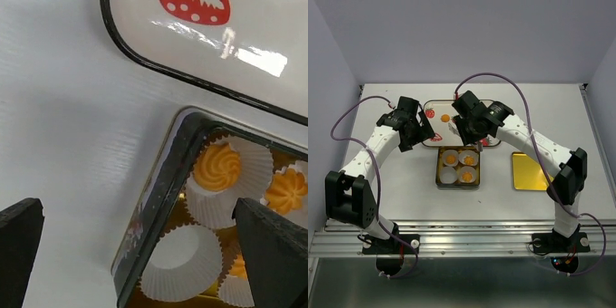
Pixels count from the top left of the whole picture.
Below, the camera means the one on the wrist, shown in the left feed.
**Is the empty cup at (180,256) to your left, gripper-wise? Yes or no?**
no

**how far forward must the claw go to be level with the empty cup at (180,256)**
0.058m

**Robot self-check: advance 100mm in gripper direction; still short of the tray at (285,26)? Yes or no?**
yes

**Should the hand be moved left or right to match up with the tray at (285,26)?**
right

